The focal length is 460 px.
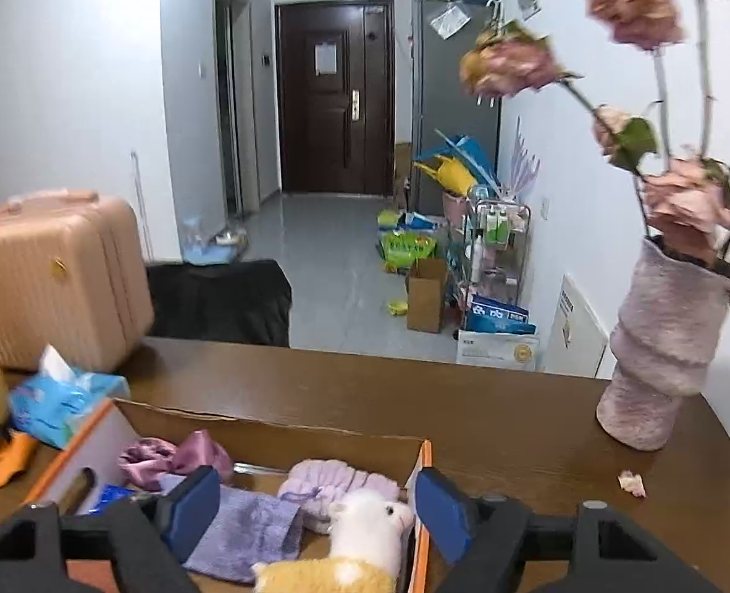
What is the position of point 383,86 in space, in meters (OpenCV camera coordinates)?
(0.226, -2.122, 4.288)

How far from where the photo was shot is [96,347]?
1.725ft

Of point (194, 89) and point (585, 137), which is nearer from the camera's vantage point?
point (585, 137)

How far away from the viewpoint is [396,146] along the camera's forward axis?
446.9 cm

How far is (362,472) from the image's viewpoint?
41.2 cm

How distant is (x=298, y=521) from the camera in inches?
13.95

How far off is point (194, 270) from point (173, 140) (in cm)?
179.4

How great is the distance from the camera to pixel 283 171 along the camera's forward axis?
4750 millimetres

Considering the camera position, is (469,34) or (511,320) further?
(469,34)

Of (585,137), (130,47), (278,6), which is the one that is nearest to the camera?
(585,137)

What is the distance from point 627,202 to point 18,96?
11.730ft

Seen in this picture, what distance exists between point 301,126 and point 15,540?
4.870 metres

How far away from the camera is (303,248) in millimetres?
3330

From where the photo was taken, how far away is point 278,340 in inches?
49.09

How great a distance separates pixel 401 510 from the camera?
33.1 cm

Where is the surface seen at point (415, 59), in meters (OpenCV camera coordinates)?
(0.344, -1.515, 2.635)

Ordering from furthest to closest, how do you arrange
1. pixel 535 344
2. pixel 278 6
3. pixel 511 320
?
pixel 278 6 → pixel 511 320 → pixel 535 344

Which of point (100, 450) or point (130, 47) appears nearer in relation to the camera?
point (100, 450)

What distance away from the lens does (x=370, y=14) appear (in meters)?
3.964

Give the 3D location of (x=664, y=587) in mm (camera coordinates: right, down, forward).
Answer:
(49, 42, 49)

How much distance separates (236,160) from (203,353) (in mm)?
3396

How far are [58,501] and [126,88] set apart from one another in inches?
110.28

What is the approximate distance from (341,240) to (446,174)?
116.6 centimetres
